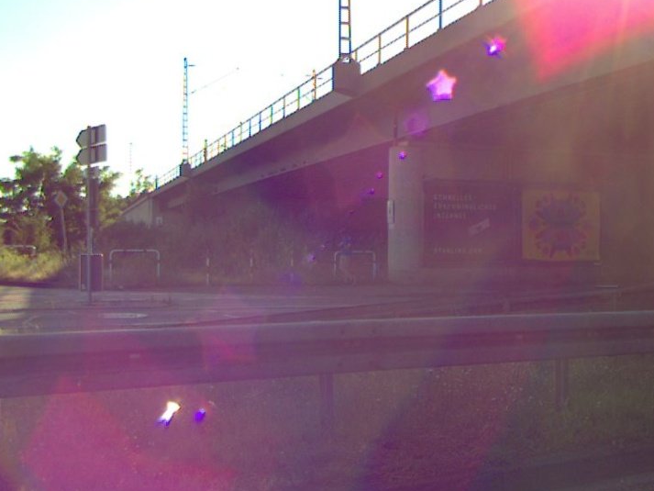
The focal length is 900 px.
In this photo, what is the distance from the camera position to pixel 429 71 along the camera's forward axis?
28512 mm

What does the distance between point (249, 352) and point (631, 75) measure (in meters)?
17.6

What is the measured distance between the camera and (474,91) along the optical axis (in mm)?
26118

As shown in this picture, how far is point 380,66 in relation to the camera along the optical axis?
27464 mm

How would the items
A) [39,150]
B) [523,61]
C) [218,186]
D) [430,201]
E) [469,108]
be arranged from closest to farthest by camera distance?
[523,61] < [469,108] < [430,201] < [39,150] < [218,186]

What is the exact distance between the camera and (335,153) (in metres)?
42.1

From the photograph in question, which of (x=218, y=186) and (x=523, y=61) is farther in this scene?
(x=218, y=186)

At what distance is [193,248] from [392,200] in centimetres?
790

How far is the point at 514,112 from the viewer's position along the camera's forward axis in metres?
27.4

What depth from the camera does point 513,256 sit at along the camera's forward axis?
32.2m

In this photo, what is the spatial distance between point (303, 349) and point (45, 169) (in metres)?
51.8

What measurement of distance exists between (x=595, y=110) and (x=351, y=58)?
320 inches

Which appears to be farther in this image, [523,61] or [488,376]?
[523,61]

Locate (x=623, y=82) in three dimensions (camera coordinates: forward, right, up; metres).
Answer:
(22.39, 7.41, 3.92)

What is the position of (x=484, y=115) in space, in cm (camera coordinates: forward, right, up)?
(2765, 487, 385)

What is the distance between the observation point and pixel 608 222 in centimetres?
3408

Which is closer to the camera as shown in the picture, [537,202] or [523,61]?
[523,61]

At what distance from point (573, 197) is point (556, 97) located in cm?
996

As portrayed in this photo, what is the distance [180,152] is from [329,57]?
140 feet

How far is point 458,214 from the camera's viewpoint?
102 ft

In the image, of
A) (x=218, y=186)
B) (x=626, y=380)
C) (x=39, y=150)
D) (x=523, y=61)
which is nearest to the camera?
(x=626, y=380)

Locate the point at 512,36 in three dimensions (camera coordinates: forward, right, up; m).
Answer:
(23.56, 4.88, 5.29)

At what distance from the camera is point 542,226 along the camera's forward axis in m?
32.7
